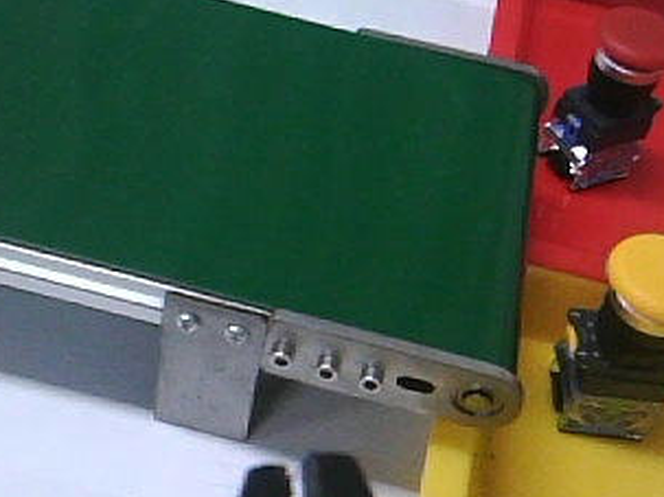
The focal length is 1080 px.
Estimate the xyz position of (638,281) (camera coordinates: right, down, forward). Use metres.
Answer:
(0.098, 0.011, 0.351)

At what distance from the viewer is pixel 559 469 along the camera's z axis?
388mm

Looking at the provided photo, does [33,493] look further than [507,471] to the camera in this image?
No

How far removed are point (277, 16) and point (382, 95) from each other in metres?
0.057

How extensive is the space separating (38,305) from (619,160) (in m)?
0.258

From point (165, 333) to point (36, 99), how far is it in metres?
0.100

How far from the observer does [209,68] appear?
0.401 m

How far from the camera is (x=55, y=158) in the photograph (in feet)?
1.172

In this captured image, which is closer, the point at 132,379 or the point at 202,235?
the point at 202,235

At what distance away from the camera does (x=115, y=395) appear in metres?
0.381

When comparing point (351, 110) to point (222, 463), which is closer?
point (222, 463)

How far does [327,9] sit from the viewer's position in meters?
0.567

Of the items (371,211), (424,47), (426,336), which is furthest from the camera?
(424,47)

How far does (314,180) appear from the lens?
14.55 inches

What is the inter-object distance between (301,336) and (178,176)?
0.074 metres

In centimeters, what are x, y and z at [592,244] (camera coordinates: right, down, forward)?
(11.2, -0.2, 46.9)

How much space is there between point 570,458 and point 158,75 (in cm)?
20.4

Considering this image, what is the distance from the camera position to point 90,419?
373mm

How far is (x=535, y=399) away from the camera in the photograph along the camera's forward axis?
1.335ft

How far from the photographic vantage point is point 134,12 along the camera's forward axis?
0.416m

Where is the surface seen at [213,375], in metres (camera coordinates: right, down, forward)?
(-0.039, 0.042, 0.351)

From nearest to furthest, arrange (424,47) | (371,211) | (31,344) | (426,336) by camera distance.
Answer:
(426,336), (371,211), (31,344), (424,47)

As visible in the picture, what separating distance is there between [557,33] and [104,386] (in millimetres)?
320
